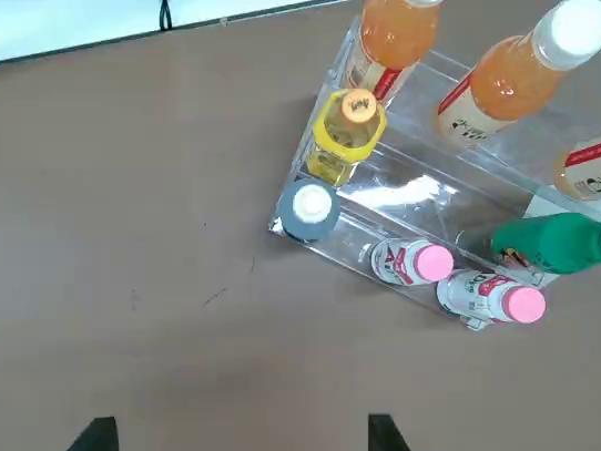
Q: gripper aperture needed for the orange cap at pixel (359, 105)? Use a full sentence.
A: The orange cap at pixel (359, 105) is approximately 0.028 m in width.
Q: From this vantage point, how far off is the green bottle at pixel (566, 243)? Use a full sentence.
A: The distance from the camera to the green bottle at pixel (566, 243) is 0.420 m.
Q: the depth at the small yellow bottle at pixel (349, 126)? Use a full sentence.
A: By my estimate, the small yellow bottle at pixel (349, 126) is 0.360 m from the camera.
